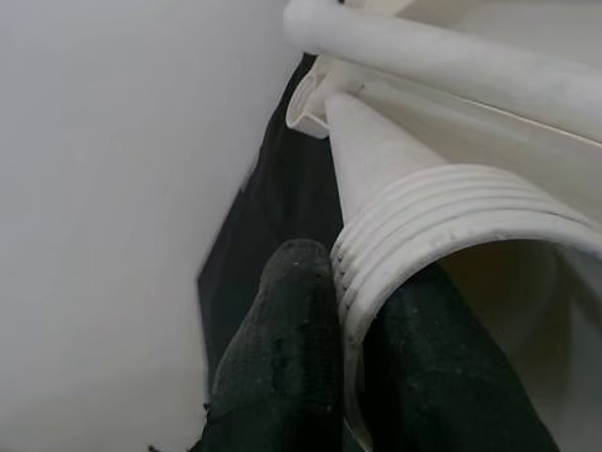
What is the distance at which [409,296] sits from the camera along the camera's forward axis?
67 mm

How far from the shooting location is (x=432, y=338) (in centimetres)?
6.2

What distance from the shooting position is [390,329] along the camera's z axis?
0.066 m

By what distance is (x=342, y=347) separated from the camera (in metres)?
0.068

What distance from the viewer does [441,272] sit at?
2.86 inches

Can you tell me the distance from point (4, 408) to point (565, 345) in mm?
965

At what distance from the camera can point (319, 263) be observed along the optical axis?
7.7 cm

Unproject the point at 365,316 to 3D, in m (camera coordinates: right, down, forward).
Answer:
(0.008, 0.012, 0.069)

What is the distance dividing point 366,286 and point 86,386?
900 millimetres

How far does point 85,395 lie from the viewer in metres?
0.864

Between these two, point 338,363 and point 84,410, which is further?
point 84,410

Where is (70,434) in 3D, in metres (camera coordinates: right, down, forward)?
(-0.384, 0.348, 0.890)

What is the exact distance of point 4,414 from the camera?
0.859m

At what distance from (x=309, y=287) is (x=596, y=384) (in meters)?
0.049

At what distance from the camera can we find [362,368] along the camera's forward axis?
0.073m

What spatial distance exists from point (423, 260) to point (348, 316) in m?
0.013

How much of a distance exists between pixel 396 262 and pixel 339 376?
0.054 feet

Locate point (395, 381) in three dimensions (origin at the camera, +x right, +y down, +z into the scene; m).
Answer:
(0.011, 0.018, 0.062)

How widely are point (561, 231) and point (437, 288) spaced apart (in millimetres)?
17
